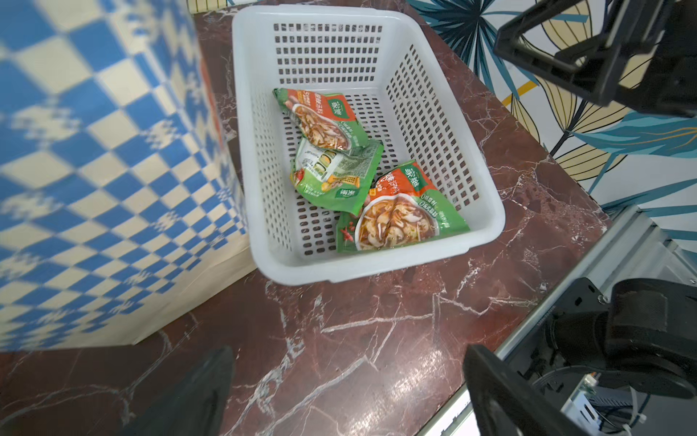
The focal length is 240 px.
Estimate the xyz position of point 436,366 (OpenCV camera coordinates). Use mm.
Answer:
(107, 170, 297)

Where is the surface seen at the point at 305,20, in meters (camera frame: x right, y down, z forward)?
(-0.060, -0.257, 0.341)

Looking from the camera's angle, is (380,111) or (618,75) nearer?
(618,75)

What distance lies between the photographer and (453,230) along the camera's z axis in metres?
0.278

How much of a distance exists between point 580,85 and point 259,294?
0.320 m

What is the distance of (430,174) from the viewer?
1.148ft

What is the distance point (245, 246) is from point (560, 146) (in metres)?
0.633

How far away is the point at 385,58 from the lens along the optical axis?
40.5cm

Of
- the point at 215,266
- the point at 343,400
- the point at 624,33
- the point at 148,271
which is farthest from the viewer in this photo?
the point at 343,400

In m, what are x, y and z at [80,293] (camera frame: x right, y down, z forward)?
(-0.142, 0.038, 0.129)

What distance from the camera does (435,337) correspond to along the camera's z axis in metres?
0.309

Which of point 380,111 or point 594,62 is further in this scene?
point 380,111

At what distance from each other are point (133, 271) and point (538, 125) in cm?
69.5

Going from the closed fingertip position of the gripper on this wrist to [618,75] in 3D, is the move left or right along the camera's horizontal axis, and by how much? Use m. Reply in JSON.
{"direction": "right", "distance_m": 0.128}

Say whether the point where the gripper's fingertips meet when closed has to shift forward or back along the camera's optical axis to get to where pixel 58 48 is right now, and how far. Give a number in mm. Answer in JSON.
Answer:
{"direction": "back", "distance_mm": 29}

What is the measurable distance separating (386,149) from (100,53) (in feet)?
1.178

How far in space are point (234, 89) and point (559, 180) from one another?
0.592 m

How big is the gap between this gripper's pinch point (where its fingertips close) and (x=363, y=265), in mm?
125

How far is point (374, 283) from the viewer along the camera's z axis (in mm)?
322

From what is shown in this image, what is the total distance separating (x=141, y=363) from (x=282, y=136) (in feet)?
1.006

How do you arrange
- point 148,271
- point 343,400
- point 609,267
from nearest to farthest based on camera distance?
point 148,271, point 343,400, point 609,267

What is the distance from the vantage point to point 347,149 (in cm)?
35.8

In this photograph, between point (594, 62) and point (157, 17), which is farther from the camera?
point (594, 62)

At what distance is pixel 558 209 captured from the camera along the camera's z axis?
0.421 meters

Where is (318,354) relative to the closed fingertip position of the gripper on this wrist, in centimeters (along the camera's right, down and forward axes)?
(-3.4, 9.8, 18.6)

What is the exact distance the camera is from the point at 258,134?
27.5cm

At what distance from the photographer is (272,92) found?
1.273ft
